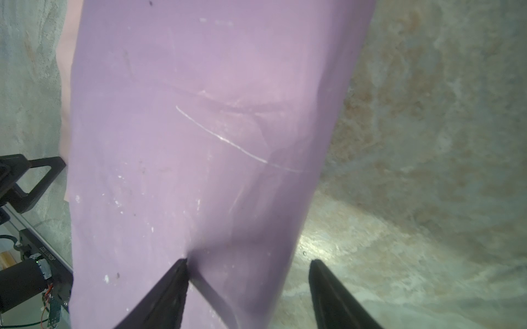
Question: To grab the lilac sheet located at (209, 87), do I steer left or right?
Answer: left

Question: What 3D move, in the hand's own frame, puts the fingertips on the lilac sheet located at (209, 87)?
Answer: 0.013 m left; 0.081 m up; 0.009 m forward

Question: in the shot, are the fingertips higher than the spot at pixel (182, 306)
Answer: yes

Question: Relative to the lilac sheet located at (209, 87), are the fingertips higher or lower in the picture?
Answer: lower

